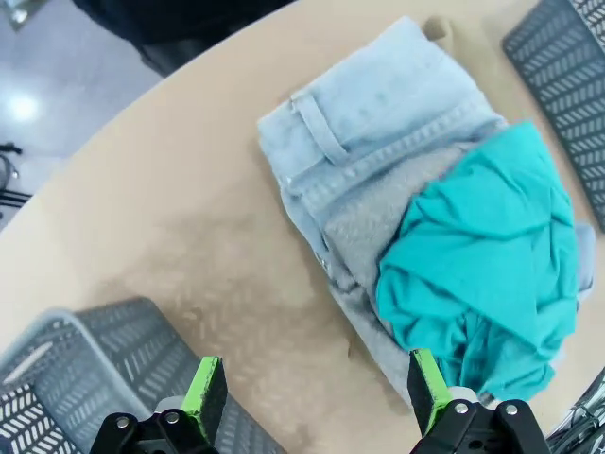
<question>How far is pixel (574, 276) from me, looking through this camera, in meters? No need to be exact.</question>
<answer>Estimated at 0.21m.</answer>
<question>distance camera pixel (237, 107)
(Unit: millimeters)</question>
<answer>288mm.</answer>
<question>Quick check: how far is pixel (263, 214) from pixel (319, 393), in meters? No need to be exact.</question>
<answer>I get 0.17m.</answer>
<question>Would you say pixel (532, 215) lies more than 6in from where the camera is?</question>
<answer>yes</answer>
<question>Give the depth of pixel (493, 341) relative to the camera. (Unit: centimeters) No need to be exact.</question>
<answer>It's 21cm away.</answer>
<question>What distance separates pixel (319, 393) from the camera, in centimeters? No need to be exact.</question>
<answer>It's roughly 30cm from the lens.</answer>
